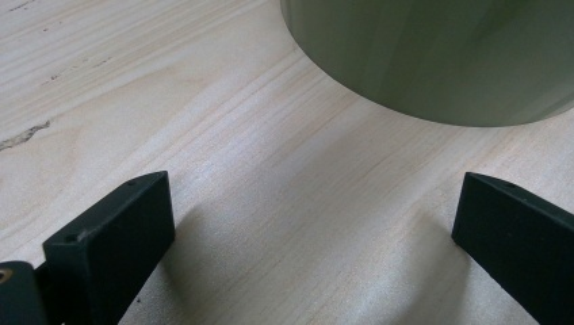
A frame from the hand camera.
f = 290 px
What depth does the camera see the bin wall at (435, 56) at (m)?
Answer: About 0.094 m.
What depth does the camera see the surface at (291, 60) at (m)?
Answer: About 0.136 m.
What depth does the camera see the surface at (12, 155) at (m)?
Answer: About 0.114 m.
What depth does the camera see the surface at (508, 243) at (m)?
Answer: About 0.071 m.
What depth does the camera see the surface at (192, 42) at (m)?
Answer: About 0.142 m.
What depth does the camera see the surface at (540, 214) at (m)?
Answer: About 0.063 m.
